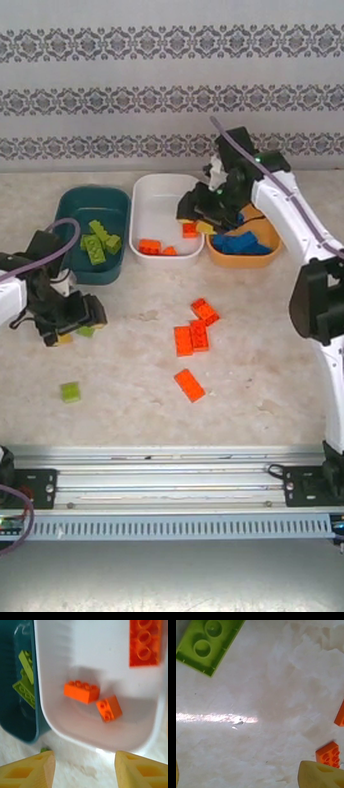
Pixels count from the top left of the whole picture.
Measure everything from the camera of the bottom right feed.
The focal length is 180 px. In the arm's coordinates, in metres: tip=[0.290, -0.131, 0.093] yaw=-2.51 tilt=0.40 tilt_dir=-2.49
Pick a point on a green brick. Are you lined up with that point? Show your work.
Green brick: pixel (214, 629)
Where the gripper would land: (203, 704)
Gap right in the picture ≈ 0.010 m
Gap up in the picture ≈ 0.062 m
Picture right, in the arm's axes = (cos(yaw), sin(yaw)) = (cos(-2.51), sin(-2.51)) = (-0.807, -0.590)
Picture up, in the arm's axes = (-sin(yaw), cos(yaw)) = (0.590, -0.807)
Move = gap right · picture right + gap up · picture up = 0.010 · (-0.807, -0.590) + 0.062 · (0.590, -0.807) = (0.029, -0.056) m
New position = tip + move = (0.290, -0.131) + (0.029, -0.056) = (0.319, -0.187) m
Distance to move = √(0.029² + (-0.056)²) = 0.063 m
Lined up (within 0.02 m)? 0.063 ≥ 0.02, so no
